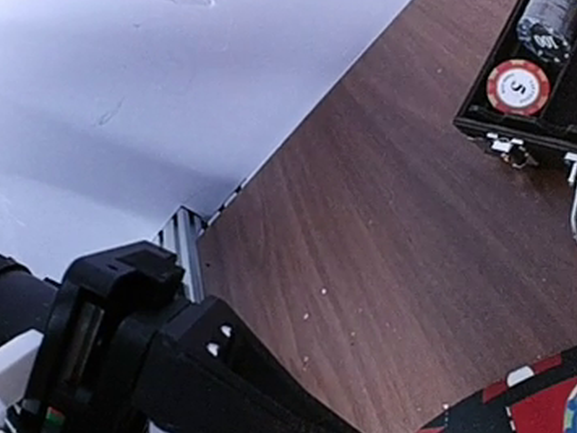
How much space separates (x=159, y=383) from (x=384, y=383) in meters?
0.214

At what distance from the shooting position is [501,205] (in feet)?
1.017

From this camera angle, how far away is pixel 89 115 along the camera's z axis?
0.557 m

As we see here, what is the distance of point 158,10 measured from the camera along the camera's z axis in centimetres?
51.2

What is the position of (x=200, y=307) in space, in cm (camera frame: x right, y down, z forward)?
(-2.7, 2.8, 16.5)

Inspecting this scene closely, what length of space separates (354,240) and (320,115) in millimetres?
165

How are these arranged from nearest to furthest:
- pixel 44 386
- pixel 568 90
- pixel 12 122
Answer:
pixel 44 386 < pixel 568 90 < pixel 12 122

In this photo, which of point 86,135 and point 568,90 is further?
point 86,135

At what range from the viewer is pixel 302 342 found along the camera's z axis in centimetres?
38.6

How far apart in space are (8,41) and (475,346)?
19.75 inches

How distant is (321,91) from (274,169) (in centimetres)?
12.5

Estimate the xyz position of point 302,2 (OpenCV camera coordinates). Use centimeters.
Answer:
(1.7, -21.9, 53.7)

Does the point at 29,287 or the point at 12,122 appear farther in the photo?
the point at 12,122

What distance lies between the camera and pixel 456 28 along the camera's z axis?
1.372 feet

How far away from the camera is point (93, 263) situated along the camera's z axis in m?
0.132

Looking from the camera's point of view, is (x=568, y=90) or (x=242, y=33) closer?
(x=568, y=90)

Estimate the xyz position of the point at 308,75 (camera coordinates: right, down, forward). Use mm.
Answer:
(23, -152, 584)

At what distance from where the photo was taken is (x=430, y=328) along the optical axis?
308mm

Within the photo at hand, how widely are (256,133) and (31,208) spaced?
28.0cm

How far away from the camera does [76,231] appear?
0.634 m

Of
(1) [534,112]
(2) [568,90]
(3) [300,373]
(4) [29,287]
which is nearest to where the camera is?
(4) [29,287]

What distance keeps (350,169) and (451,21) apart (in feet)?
0.496

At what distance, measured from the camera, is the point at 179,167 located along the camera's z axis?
617mm
